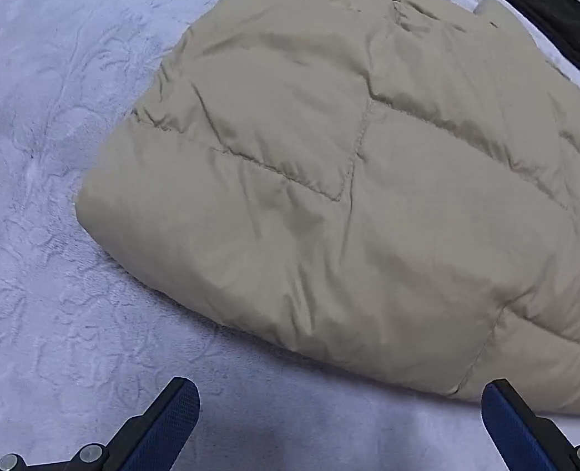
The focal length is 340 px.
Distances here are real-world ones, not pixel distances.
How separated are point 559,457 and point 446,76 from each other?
0.18 m

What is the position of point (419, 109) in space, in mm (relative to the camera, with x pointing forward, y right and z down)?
(152, 61, -64)

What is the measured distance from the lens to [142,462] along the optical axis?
0.07 meters

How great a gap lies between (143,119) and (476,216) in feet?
0.50

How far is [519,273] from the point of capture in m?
0.12

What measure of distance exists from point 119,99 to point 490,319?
0.23 m

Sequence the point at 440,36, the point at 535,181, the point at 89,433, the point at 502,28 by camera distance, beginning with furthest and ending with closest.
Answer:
the point at 502,28
the point at 440,36
the point at 535,181
the point at 89,433

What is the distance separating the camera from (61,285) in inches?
5.59

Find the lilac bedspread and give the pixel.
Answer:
[4, 214]

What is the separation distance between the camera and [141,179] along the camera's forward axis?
0.13 meters

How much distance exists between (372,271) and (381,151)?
2.14 inches

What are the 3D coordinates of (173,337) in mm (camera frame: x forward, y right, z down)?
(147, -55, 45)

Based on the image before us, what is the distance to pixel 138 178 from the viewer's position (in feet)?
0.42

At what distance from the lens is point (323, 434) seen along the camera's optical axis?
14.6cm

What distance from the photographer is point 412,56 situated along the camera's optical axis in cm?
16.7

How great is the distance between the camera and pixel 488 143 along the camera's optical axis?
14.5cm

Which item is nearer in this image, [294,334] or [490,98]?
[294,334]

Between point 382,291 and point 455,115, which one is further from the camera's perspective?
point 455,115
